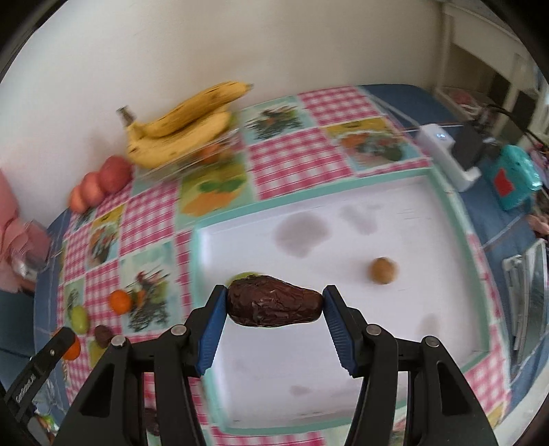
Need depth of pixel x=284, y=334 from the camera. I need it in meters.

I'd say 0.186 meters.

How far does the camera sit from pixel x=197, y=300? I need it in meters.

Pixel x=197, y=300 sits about 0.190 meters away.

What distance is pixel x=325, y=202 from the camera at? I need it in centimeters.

Maybe 22.7 centimeters.

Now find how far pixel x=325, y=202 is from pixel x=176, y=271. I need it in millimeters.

approx 198 millimeters

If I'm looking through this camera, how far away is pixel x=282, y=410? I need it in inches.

Looks like 6.1 inches.

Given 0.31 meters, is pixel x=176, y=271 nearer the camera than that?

Yes.

